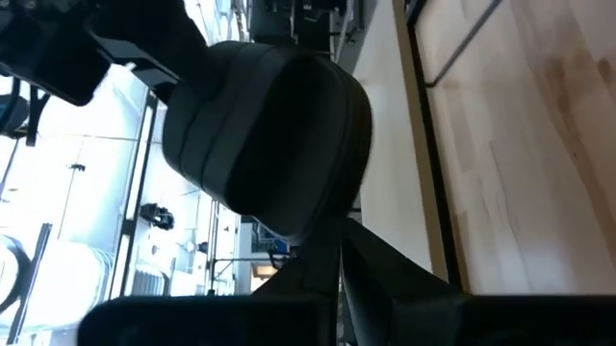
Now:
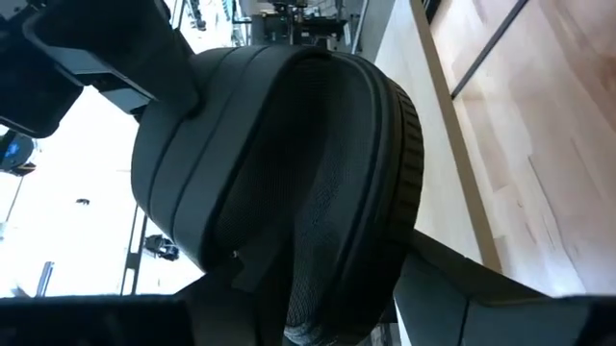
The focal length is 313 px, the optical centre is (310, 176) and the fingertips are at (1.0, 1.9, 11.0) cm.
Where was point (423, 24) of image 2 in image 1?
[402, 25]
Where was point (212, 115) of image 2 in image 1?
[228, 99]
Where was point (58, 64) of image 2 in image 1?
[101, 49]
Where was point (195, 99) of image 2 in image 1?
[215, 85]
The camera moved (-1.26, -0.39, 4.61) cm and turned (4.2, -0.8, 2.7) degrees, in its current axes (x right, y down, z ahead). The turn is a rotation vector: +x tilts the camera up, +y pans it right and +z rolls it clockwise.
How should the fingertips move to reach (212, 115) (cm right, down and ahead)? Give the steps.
Match in image 1: (228, 99)
Lens distortion: too large to triangulate
Depth: about 12.7 cm
Right of the camera = (x - centre x) * depth / focal length = (212 - 310) * 12.7 / 313 = -4.0 cm
Down from the camera = (y - centre y) * depth / focal length = (115 - 176) * 12.7 / 313 = -2.5 cm
From the fingertips = (right, down, depth) - fingertips = (-4.0, -2.5, 12.7) - (1.0, 1.9, 11.0) = (-5.0, -4.4, 1.7) cm
Between the fingers? no
